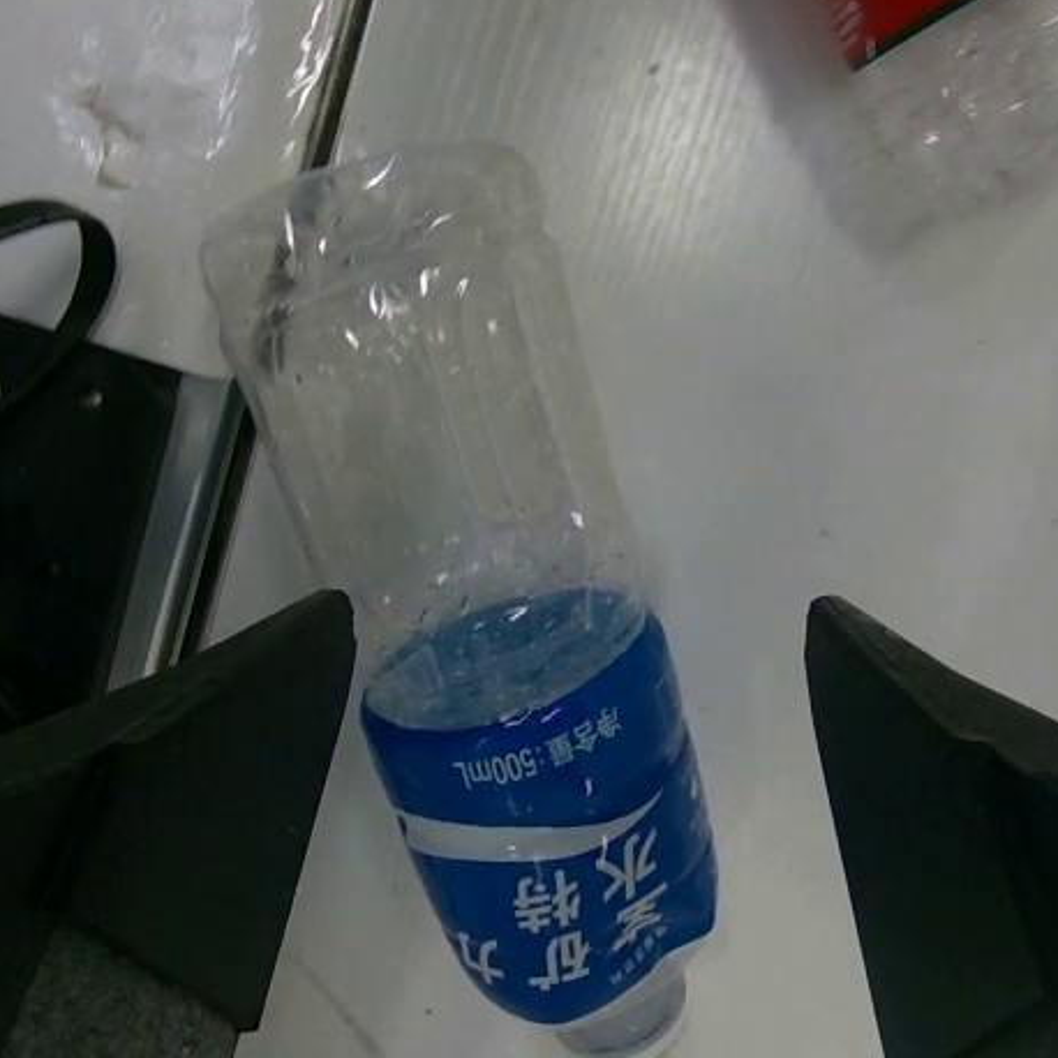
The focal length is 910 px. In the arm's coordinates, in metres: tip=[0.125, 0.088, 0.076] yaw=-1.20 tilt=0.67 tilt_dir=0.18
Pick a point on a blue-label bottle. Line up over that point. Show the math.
Blue-label bottle: at (486, 645)
Going straight down, the gripper lands at: (545, 516)
Offset right in the image ≈ -0.014 m
Offset up in the image ≈ -0.017 m
Image right, in the arm's axes = (cos(yaw), sin(yaw)) = (cos(-1.20), sin(-1.20)) = (0.362, -0.932)
Image up, in the arm's axes = (-sin(yaw), cos(yaw)) = (0.932, 0.362)
Move = offset right × image right + offset up × image up = -0.014 × (0.362, -0.932) + (-0.017) × (0.932, 0.362) = (-0.021, 0.007) m
Goal = tip + move = (0.125, 0.088) + (-0.021, 0.007) = (0.104, 0.095) m
Distance to move = √((-0.021)² + 0.007²) = 0.022 m
Lined up before moving (within 0.02 m)? 0.022 ≥ 0.02, so no
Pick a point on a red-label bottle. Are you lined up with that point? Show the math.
Red-label bottle: at (1006, 45)
Going straight down, the gripper lands at: (545, 516)
Offset right in the image ≈ 0.108 m
Offset up in the image ≈ 0.108 m
Image right, in the arm's axes = (cos(yaw), sin(yaw)) = (cos(-1.20), sin(-1.20)) = (0.362, -0.932)
Image up, in the arm's axes = (-sin(yaw), cos(yaw)) = (0.932, 0.362)
Move = offset right × image right + offset up × image up = 0.108 × (0.362, -0.932) + 0.108 × (0.932, 0.362) = (0.140, -0.062) m
Goal = tip + move = (0.125, 0.088) + (0.140, -0.062) = (0.265, 0.026) m
Distance to move = √(0.140² + (-0.062)²) = 0.153 m
Lined up (within 0.02 m)? 0.153 ≥ 0.02, so no
